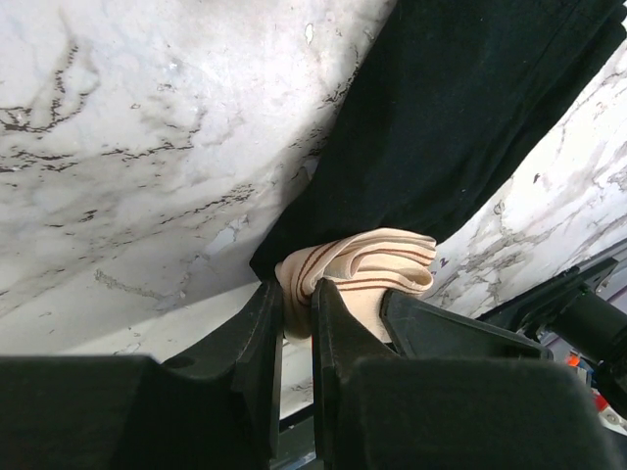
### Give me the depth of point column 327, row 364.
A) 0.068 m
B) 0.039 m
A) 0.068 m

### Give me the depth of point column 326, row 24.
A) 0.197 m
B) 0.110 m
C) 0.353 m
D) 0.633 m
B) 0.110 m

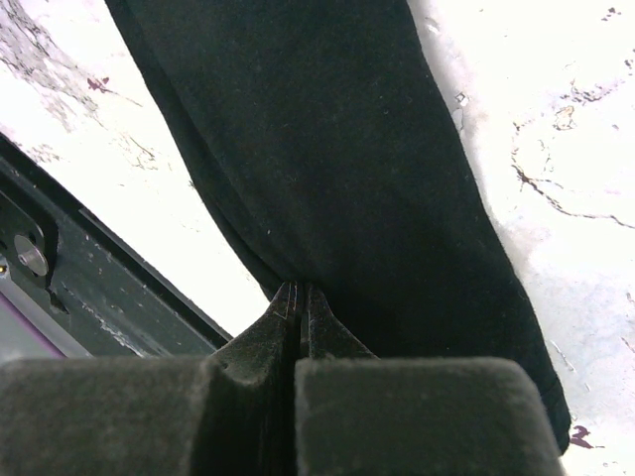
### Give me the depth of point column 571, row 279.
A) 0.105 m
B) 0.063 m
C) 0.174 m
A) 0.105 m

### Give me the depth of point column 330, row 285.
A) 0.072 m
B) 0.141 m
B) 0.141 m

